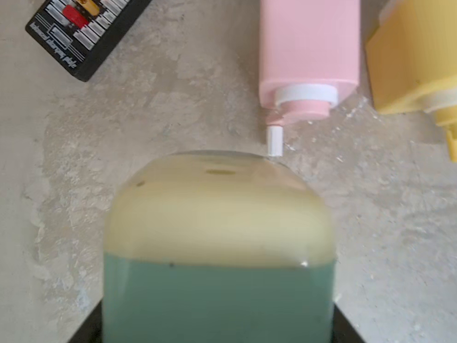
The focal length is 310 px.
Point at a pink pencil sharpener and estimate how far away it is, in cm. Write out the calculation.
Position in the image: (309, 54)
Opposite edges: (259, 61), (360, 61)
Size in the image = 360 - 259 = 101 px
Physical size: about 5.3 cm
Distance = focal length * physical size / size in the image = 310 * 5.3 / 101 = 16.3 cm
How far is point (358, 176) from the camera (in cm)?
22.5
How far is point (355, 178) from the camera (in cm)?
22.5
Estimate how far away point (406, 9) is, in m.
0.166
